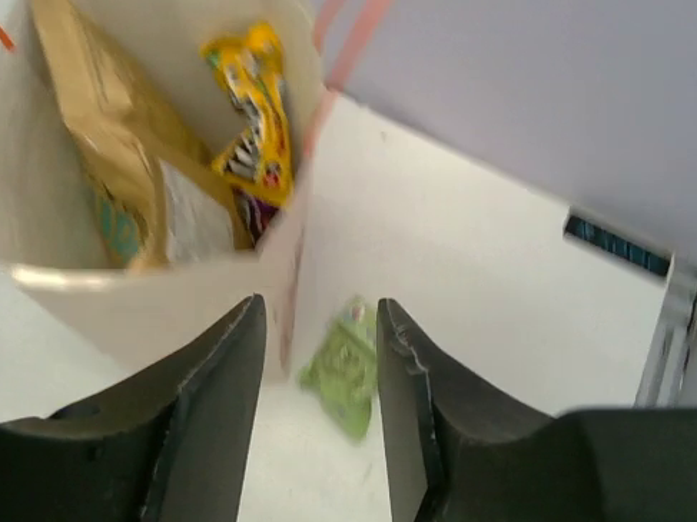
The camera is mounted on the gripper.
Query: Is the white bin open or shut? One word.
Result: Open
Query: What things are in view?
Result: A white bin, snack-like packets, a brown pouch and gripper fingers
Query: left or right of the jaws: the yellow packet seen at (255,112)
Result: Left
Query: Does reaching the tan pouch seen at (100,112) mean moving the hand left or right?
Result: Left
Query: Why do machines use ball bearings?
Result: They reduce friction between moving parts.
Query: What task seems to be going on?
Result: Picking up a packet, likely to put in the bin
